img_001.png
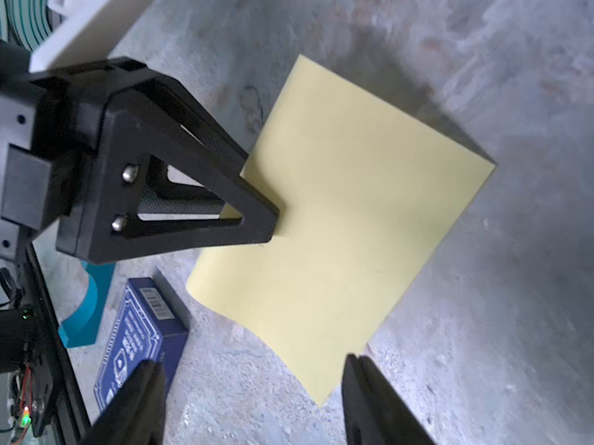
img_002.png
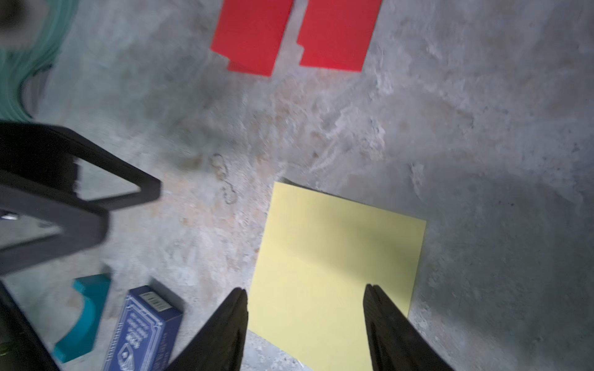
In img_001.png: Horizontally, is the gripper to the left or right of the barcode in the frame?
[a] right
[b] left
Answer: [a] right
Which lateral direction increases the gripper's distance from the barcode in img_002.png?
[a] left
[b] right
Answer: [b] right
